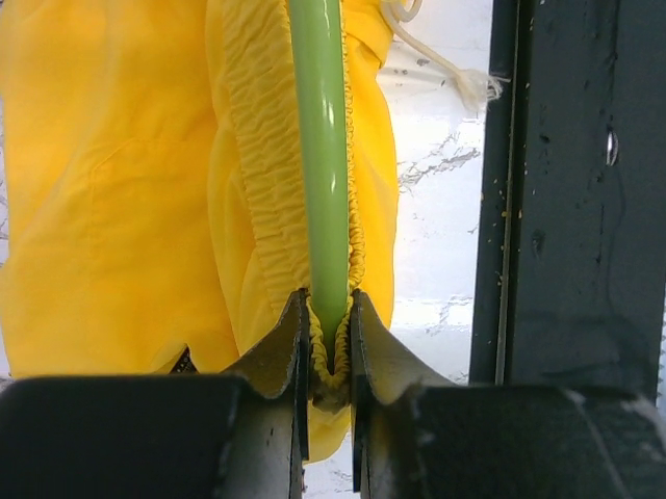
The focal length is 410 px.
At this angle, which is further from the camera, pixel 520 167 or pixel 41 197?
pixel 520 167

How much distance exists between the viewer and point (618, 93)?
285mm

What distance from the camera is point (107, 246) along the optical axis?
0.241 metres

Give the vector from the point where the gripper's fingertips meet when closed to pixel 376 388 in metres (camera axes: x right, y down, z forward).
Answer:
(0.008, 0.004, -0.081)

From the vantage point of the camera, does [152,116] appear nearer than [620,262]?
Yes

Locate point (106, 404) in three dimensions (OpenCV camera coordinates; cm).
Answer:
(-1.9, 1.3, 3.4)

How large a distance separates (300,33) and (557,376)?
0.974ft

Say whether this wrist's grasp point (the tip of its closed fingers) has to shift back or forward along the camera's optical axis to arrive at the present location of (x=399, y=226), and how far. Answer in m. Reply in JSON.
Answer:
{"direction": "forward", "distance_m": 0.133}

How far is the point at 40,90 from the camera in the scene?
24.1 centimetres

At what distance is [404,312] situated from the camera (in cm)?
28.7

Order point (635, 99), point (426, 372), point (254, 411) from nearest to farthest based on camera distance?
point (254, 411)
point (426, 372)
point (635, 99)

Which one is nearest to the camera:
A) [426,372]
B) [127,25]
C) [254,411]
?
[254,411]

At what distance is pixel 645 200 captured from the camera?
29.2 centimetres

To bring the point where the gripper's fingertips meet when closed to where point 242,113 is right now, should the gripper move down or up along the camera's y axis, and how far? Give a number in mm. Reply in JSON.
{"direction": "up", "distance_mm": 78}

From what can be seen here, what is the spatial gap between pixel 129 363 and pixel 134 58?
0.582 ft

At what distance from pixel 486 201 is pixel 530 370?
0.418 feet

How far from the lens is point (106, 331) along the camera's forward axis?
234 millimetres

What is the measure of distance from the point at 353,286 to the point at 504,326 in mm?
206

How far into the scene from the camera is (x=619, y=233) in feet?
0.958

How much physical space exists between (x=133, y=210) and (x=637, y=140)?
13.56 inches

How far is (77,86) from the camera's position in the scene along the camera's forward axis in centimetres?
24.2

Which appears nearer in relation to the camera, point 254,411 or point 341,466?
point 254,411

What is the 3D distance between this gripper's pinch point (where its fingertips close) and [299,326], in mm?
41

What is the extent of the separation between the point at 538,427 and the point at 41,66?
310 mm

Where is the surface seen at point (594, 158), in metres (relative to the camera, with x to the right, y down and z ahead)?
(0.182, -0.066, 0.288)

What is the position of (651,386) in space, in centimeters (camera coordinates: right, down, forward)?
(23.4, 10.1, 30.2)

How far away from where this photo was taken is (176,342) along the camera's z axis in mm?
231
